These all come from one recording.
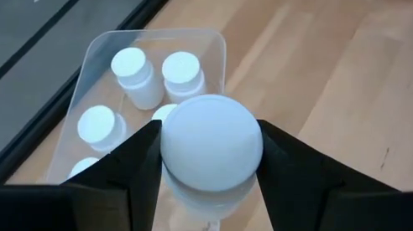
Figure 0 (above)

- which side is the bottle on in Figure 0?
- Left.
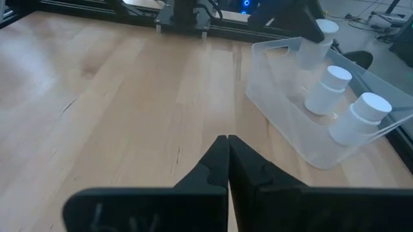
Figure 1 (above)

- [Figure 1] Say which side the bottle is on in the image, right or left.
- Right.
